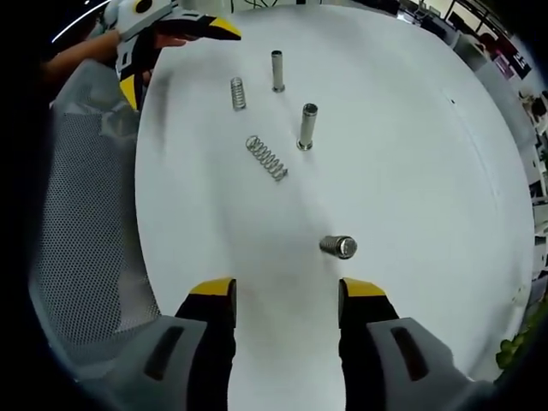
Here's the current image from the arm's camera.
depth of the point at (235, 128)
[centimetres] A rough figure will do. The camera is 19 cm from the point at (235, 128).
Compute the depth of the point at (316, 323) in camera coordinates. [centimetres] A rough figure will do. Looks like 14 cm.
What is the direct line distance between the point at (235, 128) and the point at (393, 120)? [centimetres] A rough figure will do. Around 20 cm.
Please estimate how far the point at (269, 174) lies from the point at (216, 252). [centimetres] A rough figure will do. About 9 cm apart.
